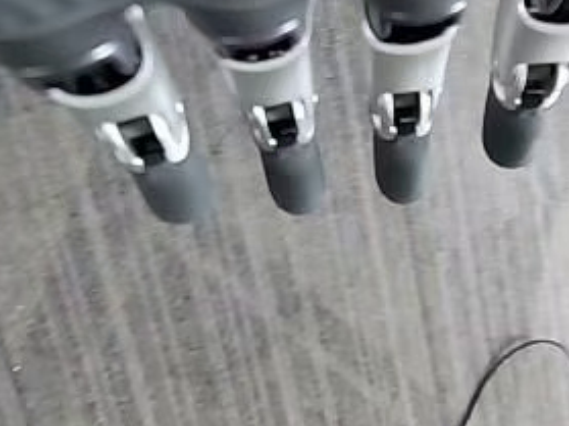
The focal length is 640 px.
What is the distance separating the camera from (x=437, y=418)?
907 millimetres

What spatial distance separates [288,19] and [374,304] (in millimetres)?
735

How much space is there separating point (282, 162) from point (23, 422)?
628 mm

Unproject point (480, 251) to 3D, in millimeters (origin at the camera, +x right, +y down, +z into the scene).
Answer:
(270, 55, 860)

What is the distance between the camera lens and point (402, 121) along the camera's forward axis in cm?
15.4

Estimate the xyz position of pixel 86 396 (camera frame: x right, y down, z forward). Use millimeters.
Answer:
(-193, 182, 719)

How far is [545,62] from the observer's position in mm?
118

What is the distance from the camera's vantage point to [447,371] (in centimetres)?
89.5

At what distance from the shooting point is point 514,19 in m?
0.112

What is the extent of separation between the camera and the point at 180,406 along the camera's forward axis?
75.8 centimetres

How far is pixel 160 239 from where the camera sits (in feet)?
2.306

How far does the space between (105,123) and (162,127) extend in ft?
0.035

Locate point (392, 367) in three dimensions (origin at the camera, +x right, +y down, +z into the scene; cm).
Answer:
(14.5, 20.4, 85.7)

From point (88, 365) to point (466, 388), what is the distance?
504 mm

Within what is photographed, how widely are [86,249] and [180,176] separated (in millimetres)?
558

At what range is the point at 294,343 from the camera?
79.2 centimetres

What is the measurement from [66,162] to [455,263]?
0.492m

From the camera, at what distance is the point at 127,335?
71.8 cm
